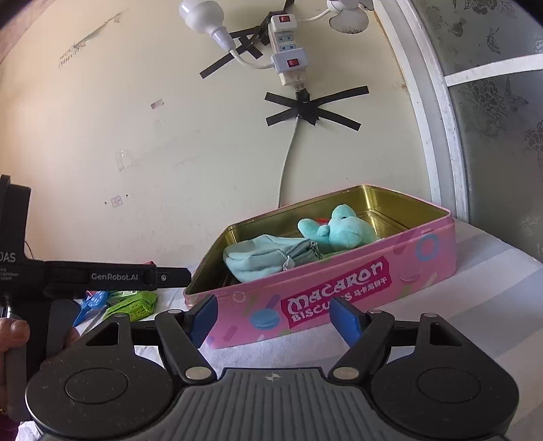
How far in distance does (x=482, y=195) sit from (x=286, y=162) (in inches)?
16.73

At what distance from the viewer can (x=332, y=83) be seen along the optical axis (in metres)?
0.443

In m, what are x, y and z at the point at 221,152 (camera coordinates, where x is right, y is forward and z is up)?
(-0.110, 0.496, 0.179)

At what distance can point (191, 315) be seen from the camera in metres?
0.098

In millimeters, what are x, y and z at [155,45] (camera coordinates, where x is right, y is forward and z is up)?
(-274, 404, 445)

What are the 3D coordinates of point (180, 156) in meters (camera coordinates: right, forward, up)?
(-0.203, 0.499, 0.177)

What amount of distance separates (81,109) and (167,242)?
44.4cm

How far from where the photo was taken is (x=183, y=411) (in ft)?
0.137

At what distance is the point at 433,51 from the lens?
324 millimetres

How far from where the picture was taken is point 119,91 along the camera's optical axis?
44.0 cm

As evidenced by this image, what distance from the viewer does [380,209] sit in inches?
17.69

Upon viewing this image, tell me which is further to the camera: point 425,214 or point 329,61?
point 329,61

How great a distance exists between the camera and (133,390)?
4.5cm

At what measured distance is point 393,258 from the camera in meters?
0.215

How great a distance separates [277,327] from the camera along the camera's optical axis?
0.237m

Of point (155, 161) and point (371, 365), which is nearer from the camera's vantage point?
point (371, 365)

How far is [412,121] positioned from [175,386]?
0.608 meters

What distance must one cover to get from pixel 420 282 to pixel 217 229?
433 mm

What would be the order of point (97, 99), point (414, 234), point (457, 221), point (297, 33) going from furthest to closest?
point (97, 99), point (297, 33), point (457, 221), point (414, 234)

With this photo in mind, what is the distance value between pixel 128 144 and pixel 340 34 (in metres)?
0.540

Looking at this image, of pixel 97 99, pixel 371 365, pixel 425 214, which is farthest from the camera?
pixel 97 99

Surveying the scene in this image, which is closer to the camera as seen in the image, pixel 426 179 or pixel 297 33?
pixel 297 33

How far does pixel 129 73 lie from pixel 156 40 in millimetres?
99
